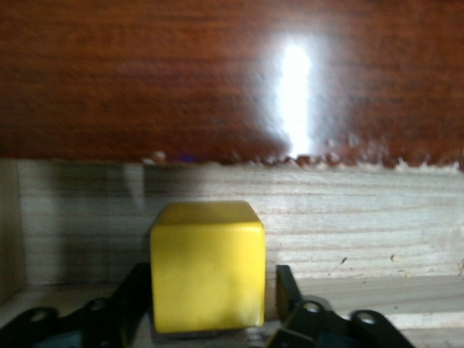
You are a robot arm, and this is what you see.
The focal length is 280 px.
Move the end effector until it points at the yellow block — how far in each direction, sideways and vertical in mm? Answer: left by 1, then up by 33
